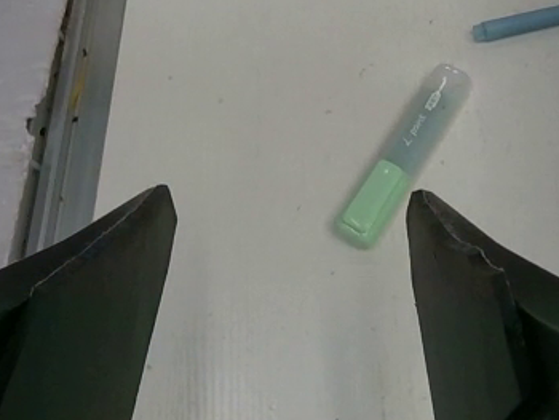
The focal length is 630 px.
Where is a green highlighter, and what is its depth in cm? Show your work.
Position in the image: (403, 157)
Opposite edges: (386, 144), (421, 167)
Size in pixels = √((421 − 386)² + (167 − 144)²) = 42 px
Physical size ≈ 2.3 cm
Distance = focal length × physical size ÷ size in pixels = 630 × 2.3 ÷ 42 = 34.5 cm
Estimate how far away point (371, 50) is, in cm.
38.5
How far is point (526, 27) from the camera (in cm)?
37.6
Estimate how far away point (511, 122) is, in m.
0.35
